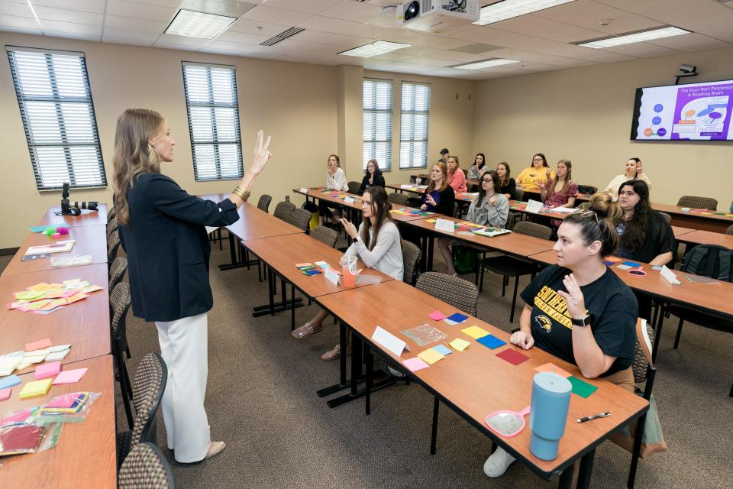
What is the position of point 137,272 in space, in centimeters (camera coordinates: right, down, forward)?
(-105, 13, 182)

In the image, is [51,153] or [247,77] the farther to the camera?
[247,77]

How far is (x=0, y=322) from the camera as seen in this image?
2.11 metres

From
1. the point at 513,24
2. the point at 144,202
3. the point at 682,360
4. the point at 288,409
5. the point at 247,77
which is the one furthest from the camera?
the point at 247,77

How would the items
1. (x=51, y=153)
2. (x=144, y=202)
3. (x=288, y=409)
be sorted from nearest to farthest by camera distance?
(x=144, y=202), (x=288, y=409), (x=51, y=153)

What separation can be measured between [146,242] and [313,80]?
23.0ft

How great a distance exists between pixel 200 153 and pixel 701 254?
7181mm

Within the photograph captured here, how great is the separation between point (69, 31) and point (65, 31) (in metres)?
0.05

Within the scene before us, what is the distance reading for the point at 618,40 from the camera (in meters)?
5.73

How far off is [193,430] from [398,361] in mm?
1163

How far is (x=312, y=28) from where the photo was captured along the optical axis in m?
5.14

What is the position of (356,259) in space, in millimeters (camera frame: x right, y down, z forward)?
(-71, 110, 2938)

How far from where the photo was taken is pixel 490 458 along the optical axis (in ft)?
6.71

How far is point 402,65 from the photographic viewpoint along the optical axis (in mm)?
7930

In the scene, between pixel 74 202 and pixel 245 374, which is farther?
pixel 74 202

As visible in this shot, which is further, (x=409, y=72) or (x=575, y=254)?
(x=409, y=72)

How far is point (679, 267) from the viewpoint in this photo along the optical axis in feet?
17.5

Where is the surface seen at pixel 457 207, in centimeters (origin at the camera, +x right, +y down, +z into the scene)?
(169, -69, 738)

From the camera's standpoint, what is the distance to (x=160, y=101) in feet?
21.6

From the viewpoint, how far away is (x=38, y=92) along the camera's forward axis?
5.74 m

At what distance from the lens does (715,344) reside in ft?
11.1

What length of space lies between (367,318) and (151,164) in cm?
129

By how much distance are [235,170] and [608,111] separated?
7.32 metres
